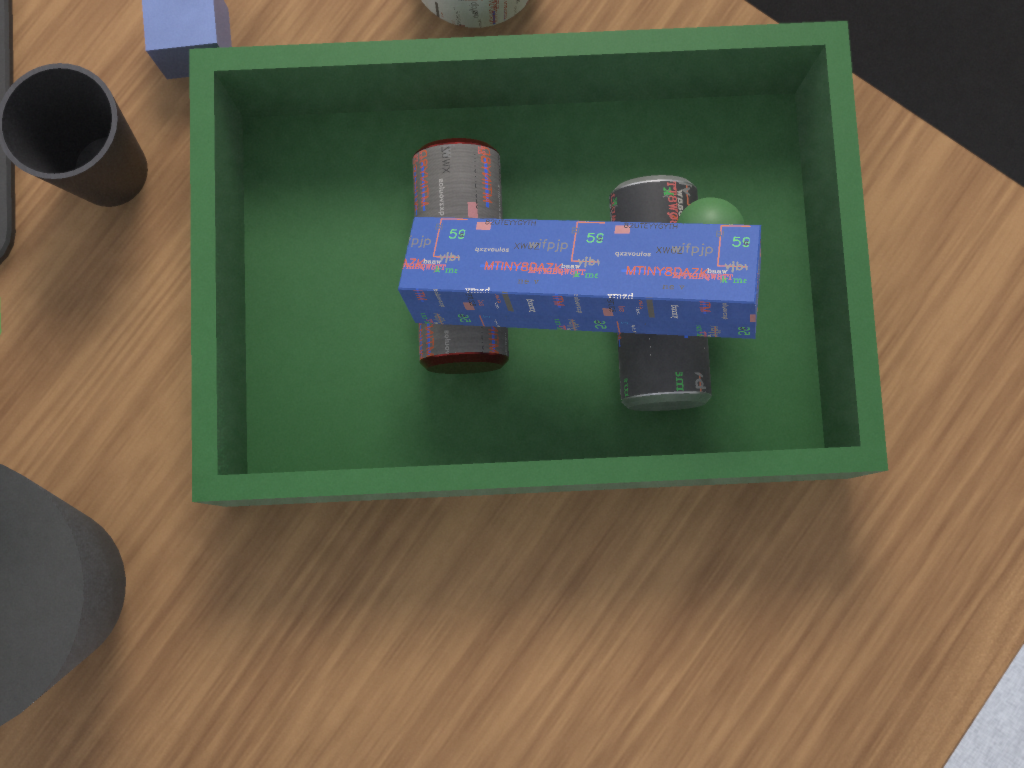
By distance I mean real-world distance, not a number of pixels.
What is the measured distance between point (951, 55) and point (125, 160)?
90.3 cm

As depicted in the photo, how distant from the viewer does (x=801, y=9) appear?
4.330ft

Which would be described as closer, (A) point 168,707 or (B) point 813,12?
(A) point 168,707

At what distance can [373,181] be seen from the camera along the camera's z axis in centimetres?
72.7

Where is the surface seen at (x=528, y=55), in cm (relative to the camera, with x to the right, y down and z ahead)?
(0.9, -18.9, 66.3)

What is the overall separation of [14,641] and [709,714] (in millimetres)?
387

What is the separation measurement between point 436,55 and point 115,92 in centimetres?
22.4

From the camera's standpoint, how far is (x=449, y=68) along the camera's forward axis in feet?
2.207

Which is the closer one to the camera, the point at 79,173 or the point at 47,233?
the point at 79,173

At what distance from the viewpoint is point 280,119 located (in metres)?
0.732

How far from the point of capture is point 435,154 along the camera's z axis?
0.677 meters

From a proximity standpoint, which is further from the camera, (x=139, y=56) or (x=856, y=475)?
(x=139, y=56)

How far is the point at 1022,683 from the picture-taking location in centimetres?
158.1

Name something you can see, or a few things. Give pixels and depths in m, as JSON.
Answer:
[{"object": "cup", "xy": [71, 133], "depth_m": 0.710}, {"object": "cube", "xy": [183, 31], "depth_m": 0.698}]

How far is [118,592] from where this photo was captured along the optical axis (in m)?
0.669

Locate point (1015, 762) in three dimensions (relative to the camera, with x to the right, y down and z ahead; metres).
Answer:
(0.685, 0.515, 1.567)

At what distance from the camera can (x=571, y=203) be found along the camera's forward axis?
2.377 feet

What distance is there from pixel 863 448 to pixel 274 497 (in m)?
0.323
